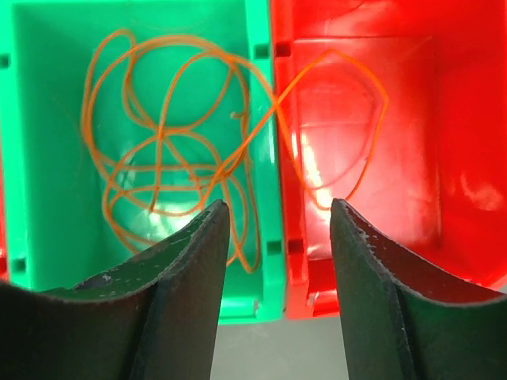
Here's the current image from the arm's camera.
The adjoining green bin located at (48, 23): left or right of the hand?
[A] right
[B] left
B
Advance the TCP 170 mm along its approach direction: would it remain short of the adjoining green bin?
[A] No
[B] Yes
A
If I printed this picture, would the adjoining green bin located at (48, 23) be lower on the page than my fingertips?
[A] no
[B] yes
A
